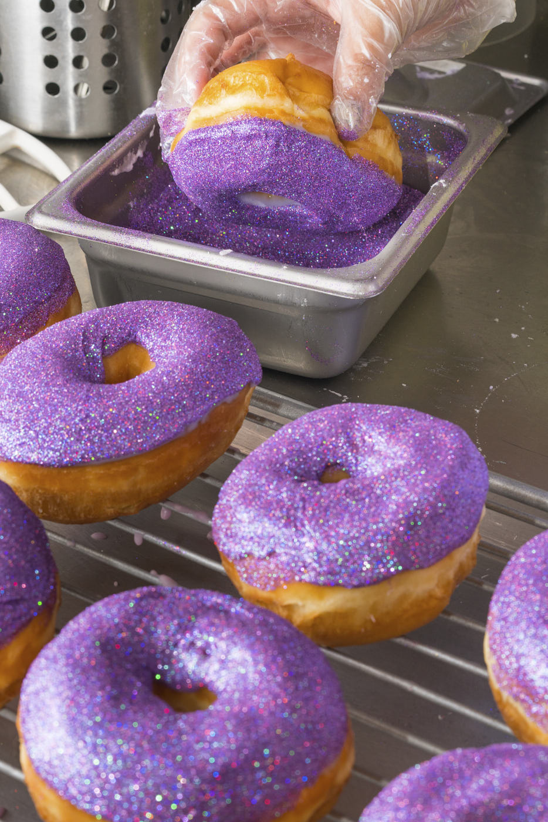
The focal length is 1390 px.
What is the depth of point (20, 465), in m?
0.519
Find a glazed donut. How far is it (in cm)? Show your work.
Position in the image: (353, 521)
Endpoints: (223, 561), (486, 482)
Size in pixels = √((486 − 223)² + (561 − 482)²) = 275 px
Real size ≈ 9.8 cm
Distance from the camera = focal length × real size ÷ size in pixels = 1390 × 9.8 ÷ 275 = 49.5 cm
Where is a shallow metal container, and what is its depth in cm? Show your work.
Position in the image: (261, 286)
Endpoints: (31, 223), (445, 233)
Size in pixels = √((445 − 31)² + (233 − 223)²) = 414 px
Real size ≈ 18.1 cm
Distance from the camera = focal length × real size ÷ size in pixels = 1390 × 18.1 ÷ 414 = 60.8 cm
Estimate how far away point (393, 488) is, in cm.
49.3
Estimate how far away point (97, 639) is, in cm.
45.7
